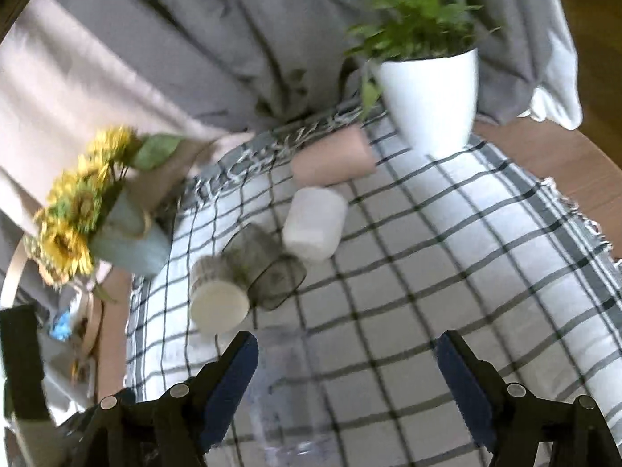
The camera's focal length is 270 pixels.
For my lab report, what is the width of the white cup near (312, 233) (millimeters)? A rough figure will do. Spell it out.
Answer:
sixty-three millimetres
